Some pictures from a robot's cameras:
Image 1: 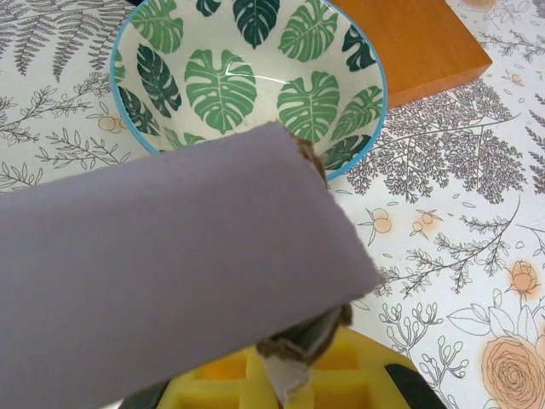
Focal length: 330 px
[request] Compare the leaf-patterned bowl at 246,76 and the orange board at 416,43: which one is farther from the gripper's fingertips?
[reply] orange board
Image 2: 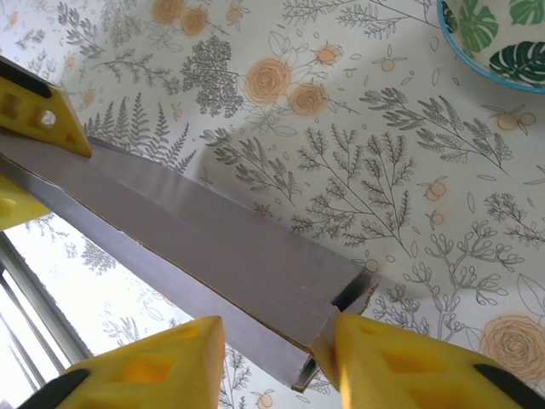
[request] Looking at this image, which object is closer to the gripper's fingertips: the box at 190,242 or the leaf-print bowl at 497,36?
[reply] box
